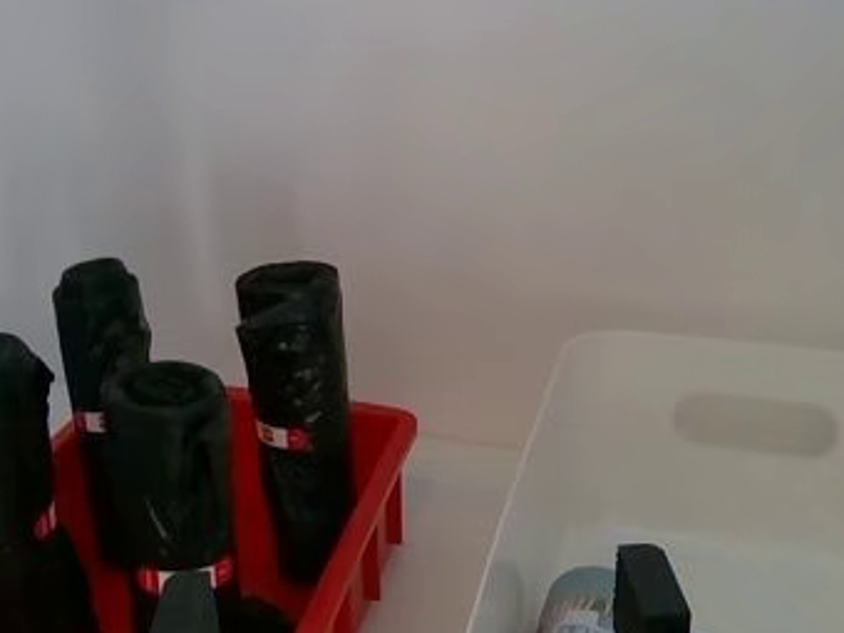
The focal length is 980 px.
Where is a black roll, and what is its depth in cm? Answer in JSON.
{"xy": [289, 301], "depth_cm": 42.6}
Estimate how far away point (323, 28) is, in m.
0.549
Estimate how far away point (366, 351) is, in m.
0.620
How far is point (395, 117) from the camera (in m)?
0.557
